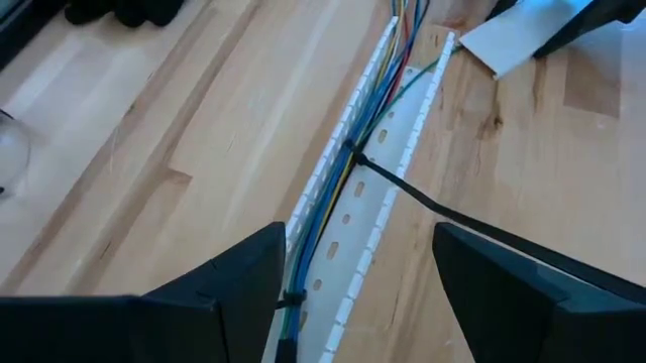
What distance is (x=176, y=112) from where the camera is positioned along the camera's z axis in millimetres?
292

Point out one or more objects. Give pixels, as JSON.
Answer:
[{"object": "slotted white channel", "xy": [379, 222]}, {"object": "cables", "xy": [343, 182]}]

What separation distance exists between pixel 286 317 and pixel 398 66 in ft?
0.75

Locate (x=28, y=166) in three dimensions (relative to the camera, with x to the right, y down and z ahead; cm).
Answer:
(-25.3, -1.5, 27.5)

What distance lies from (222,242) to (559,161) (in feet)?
0.89

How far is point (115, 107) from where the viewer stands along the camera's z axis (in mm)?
297

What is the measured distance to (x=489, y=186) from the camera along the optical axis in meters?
0.25

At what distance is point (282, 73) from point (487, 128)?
188 millimetres

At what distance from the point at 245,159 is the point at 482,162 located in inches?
7.58

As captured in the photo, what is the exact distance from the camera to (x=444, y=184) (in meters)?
0.26

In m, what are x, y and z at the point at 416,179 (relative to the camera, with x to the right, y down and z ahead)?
(0.071, -0.004, 0.257)

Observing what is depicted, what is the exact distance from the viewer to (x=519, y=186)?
9.90 inches

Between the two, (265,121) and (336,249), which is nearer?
(336,249)

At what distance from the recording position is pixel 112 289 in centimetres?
23.4

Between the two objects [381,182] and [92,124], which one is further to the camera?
[92,124]

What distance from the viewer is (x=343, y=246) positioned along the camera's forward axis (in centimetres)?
23.8

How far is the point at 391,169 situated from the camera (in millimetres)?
259

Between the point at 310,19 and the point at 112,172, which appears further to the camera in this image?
the point at 310,19
